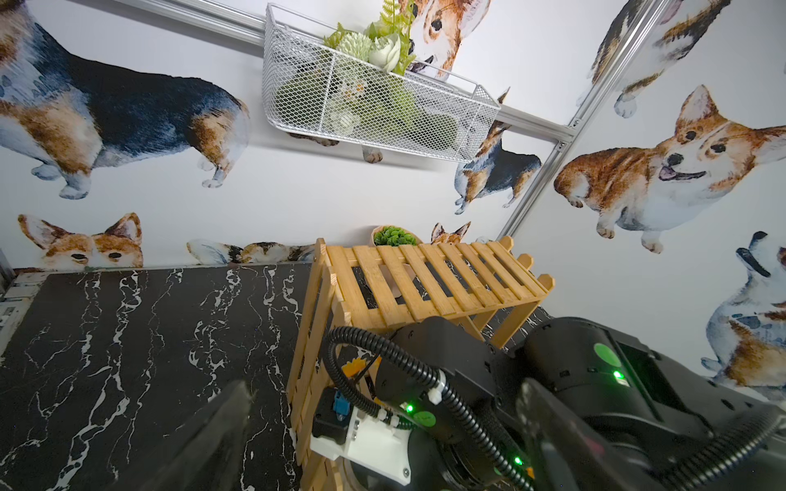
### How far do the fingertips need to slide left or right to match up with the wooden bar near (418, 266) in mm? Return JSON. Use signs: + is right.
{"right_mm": 38}

